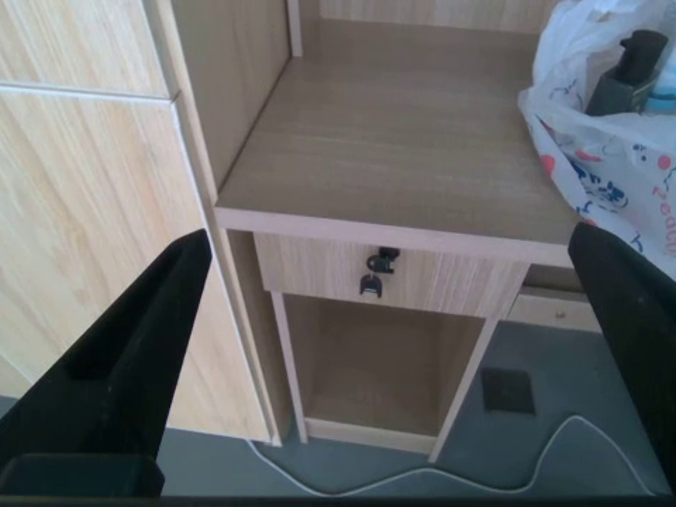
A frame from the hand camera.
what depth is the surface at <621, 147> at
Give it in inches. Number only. 15.8
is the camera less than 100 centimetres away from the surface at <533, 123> yep
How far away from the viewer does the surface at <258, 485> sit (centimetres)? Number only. 92.6
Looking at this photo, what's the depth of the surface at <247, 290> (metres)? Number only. 0.595
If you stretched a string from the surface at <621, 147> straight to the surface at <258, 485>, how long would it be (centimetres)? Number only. 86.6
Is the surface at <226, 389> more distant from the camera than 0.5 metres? yep
